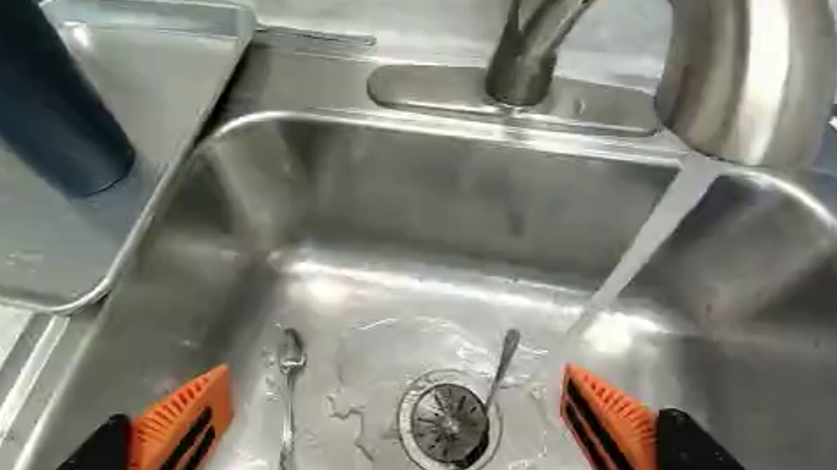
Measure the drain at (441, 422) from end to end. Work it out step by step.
Physical size ≈ 10.6 cm
Endpoints: (409, 390), (481, 462)
Size in pixels = sqrt((481 - 409)^2 + (462 - 390)^2) = 102 px
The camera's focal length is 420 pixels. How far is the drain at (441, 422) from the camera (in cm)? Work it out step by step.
Depth = focal length * physical size / size in pixels = 420 * 10.6 / 102 = 43.6 cm
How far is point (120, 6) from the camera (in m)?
0.419
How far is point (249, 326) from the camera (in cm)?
47.5
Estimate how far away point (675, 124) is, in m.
0.137
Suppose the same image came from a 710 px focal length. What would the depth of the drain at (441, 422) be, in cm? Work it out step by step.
Depth = focal length * physical size / size in pixels = 710 * 10.6 / 102 = 73.8 cm
